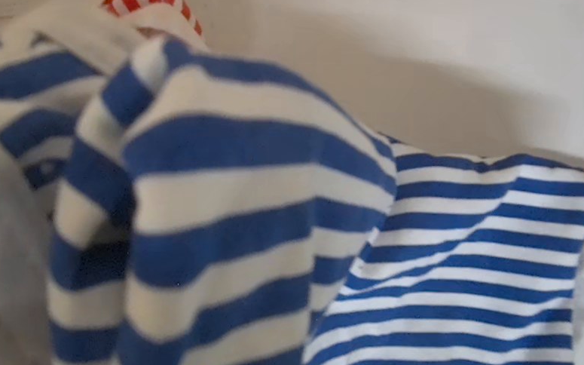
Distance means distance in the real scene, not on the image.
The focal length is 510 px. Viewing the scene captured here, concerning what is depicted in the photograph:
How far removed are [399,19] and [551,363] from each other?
14.8 centimetres

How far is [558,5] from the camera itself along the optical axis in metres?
0.253

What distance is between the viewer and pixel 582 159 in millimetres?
248

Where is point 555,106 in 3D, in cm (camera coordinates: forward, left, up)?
(24.9, -11.1, 3.0)

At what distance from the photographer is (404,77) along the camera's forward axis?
246 millimetres

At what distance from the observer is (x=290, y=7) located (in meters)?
0.246

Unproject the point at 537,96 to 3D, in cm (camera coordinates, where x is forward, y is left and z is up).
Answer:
(24.9, -10.4, 3.5)

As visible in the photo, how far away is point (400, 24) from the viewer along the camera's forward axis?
0.248m

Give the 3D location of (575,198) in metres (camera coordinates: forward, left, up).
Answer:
(0.223, -0.107, -0.007)

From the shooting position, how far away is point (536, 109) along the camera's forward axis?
0.249m

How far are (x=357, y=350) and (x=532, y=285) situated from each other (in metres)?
0.072

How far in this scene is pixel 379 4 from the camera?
9.77 inches

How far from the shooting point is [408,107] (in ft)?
0.804

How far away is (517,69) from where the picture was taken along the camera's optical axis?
0.249 meters
